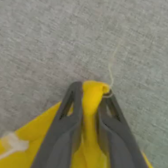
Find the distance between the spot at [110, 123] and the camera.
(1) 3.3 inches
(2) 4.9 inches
1
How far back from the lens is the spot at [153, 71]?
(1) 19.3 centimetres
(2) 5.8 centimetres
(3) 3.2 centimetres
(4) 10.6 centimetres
4
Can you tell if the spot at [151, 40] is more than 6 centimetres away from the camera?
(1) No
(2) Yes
2
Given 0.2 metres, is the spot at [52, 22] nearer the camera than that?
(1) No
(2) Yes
2
